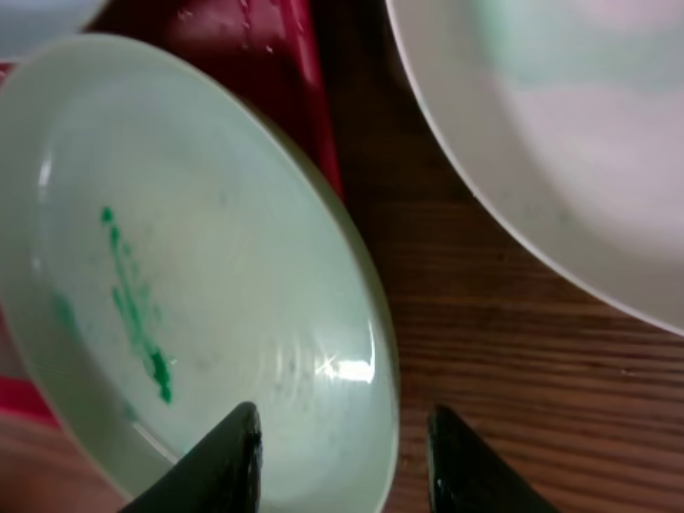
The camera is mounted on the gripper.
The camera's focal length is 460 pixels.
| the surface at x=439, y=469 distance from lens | 3 in |
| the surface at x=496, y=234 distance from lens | 5 in |
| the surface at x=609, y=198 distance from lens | 4 in |
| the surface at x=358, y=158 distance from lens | 5 in |
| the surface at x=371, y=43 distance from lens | 5 in |
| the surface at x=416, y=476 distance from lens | 7 in |
